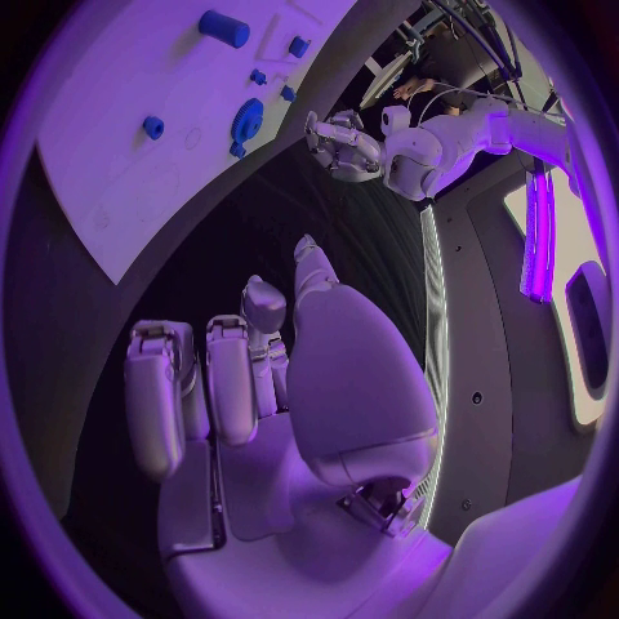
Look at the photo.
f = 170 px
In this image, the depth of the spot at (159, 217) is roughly 16.2 cm.
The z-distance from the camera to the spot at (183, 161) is 14.4 cm.
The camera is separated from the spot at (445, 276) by 153.3 cm.
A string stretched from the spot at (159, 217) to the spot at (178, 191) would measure 3.7 cm.
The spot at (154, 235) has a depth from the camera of 17.3 cm.
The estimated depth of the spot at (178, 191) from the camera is 17.0 cm.
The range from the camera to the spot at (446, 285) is 147.4 cm.
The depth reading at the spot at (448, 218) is 186.3 cm.
